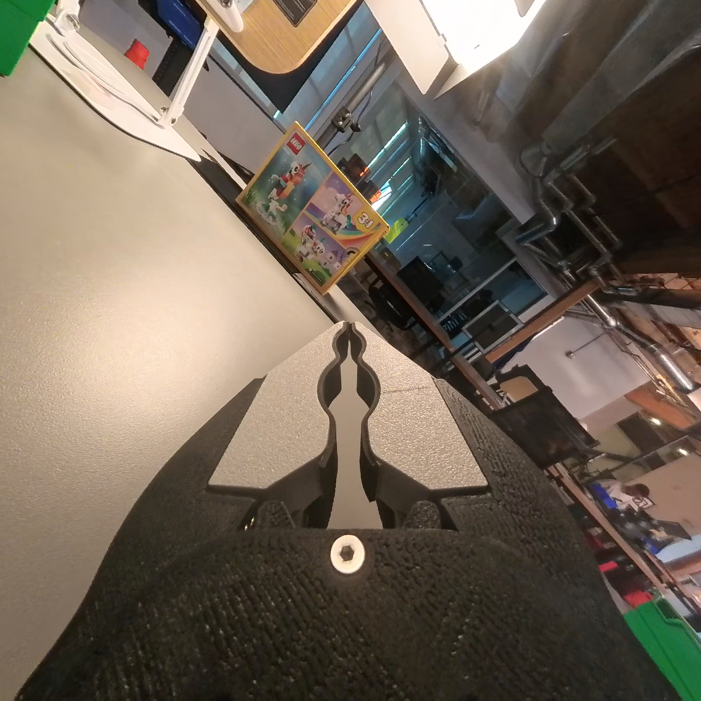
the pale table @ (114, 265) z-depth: 18.3 centimeters
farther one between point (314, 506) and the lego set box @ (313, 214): The lego set box @ (313, 214)
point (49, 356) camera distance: 12.3 centimeters
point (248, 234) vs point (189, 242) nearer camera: Point (189, 242)
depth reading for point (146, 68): 232.0 centimeters
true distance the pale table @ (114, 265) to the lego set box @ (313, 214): 30.3 centimeters
